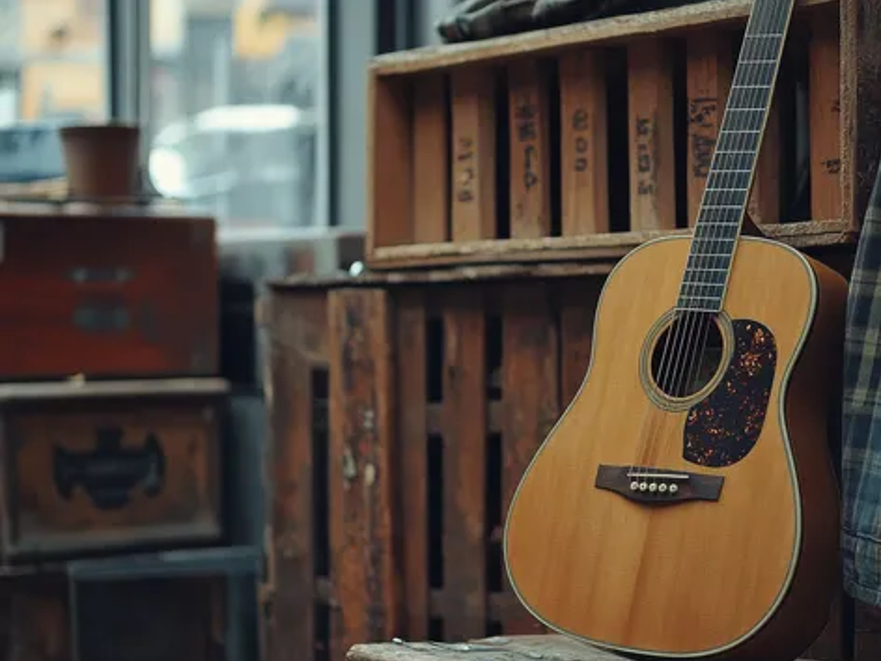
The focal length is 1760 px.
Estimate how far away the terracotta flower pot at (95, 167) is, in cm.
429.7
